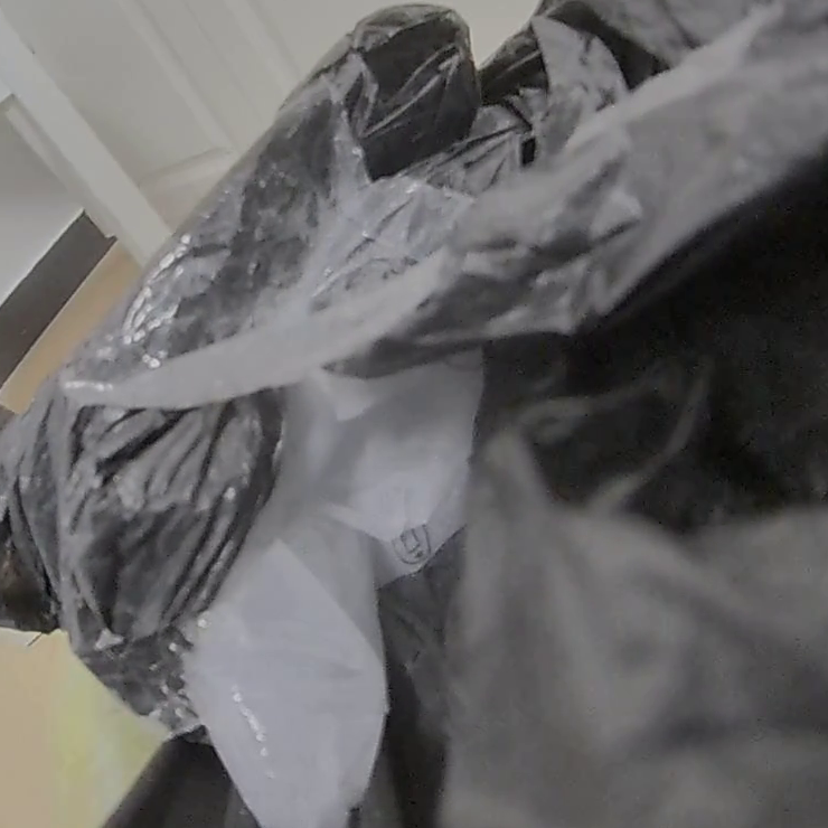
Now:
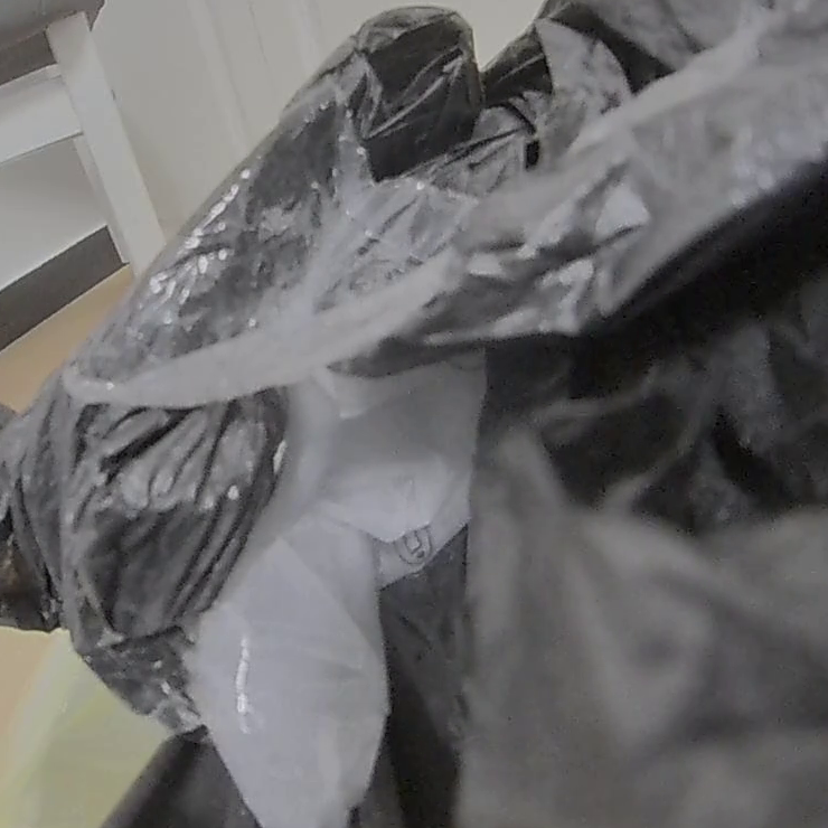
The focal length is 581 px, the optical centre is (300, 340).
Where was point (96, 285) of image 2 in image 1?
[88, 276]
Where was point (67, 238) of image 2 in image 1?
[51, 233]
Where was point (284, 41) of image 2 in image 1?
out of view
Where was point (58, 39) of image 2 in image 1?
out of view
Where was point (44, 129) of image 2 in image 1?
out of view
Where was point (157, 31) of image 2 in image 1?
out of view
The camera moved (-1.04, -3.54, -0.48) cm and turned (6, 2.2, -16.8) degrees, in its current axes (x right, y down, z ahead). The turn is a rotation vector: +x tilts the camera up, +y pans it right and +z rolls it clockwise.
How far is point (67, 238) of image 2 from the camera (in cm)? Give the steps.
Match in image 1: (51, 233)
Lens distortion: too large to triangulate
Depth ≈ 101.5 cm
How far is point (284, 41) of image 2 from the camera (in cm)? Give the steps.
Match in image 1: out of view, so can't triangulate
Depth ≈ 51.0 cm
